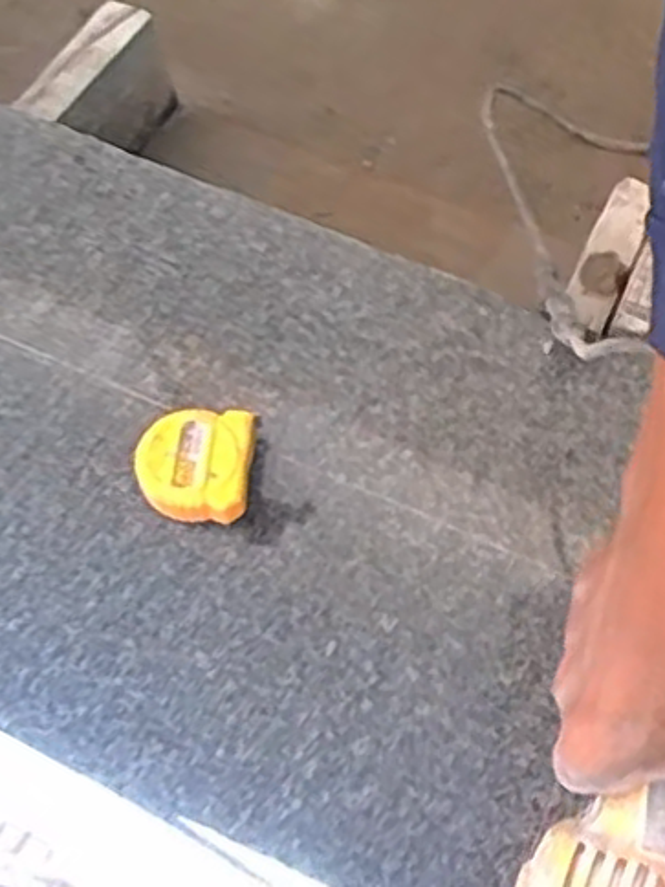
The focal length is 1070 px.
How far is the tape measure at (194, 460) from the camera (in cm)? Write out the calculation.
Edge pixels: (132, 462), (253, 462)
Real size ≈ 6.4 cm
Size in the image = 253 − 132 = 121 px
Distance from the camera = focal length × real size / size in the image = 1070 × 6.4 / 121 = 56.6 cm
